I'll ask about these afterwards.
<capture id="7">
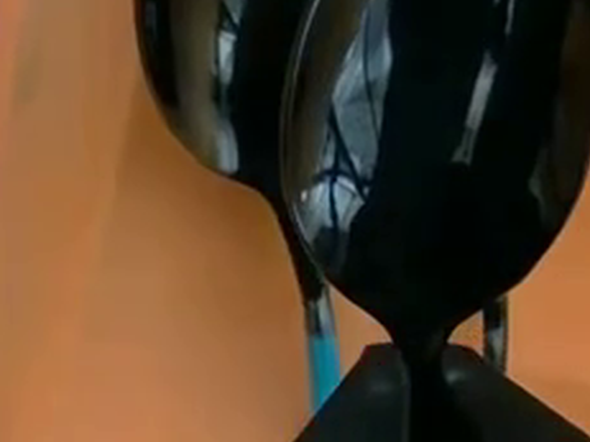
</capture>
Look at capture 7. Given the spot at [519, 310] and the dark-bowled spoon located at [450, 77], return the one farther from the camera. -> I think the spot at [519, 310].
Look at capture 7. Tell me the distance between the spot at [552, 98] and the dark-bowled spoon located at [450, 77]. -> Looks like 12 mm.
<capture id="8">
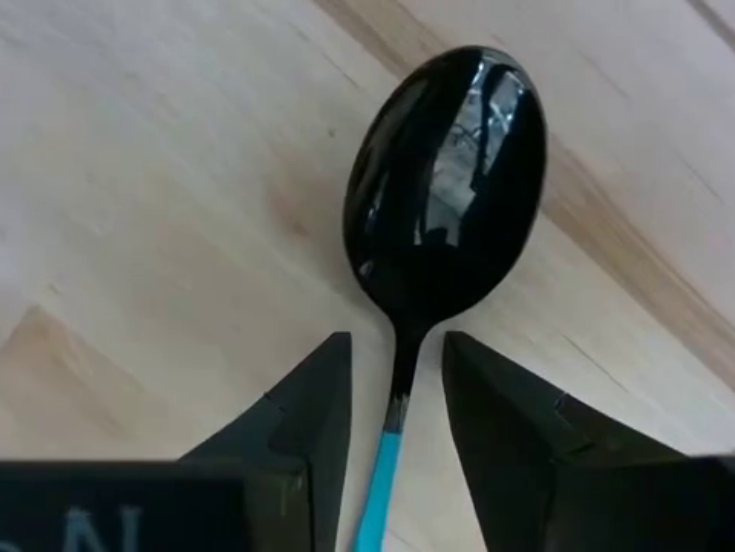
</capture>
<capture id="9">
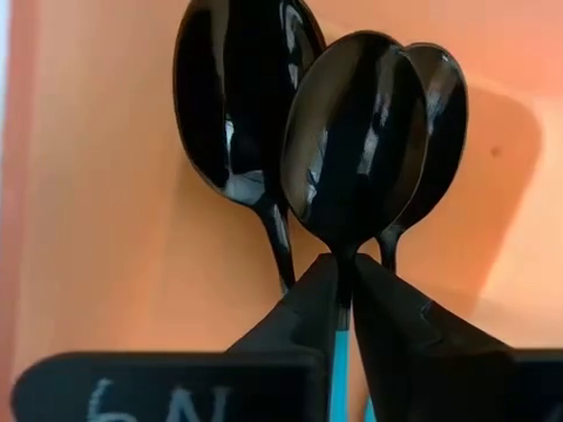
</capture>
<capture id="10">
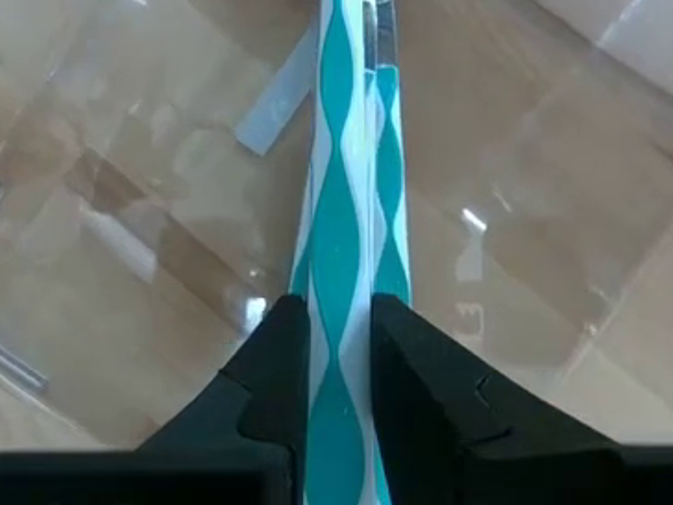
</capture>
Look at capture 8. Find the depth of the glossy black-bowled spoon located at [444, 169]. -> About 80 mm.
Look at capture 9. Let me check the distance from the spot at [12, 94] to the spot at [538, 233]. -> Best guess: 163 mm.
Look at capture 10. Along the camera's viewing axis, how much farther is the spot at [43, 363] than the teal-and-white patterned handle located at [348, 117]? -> 50 mm more distance.
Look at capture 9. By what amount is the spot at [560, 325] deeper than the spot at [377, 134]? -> The gap is 58 mm.
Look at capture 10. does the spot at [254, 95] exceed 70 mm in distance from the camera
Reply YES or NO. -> YES
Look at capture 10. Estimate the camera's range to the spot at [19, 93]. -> About 149 mm from the camera.
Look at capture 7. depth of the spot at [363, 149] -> 90 mm, roughly.
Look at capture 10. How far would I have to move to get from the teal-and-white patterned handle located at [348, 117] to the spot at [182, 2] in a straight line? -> It comes to 68 mm.
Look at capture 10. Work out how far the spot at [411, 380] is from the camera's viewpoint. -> The spot at [411, 380] sits about 81 mm away.
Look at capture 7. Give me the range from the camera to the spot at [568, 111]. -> The depth is 88 mm.
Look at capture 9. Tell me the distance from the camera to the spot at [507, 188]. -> About 120 mm.
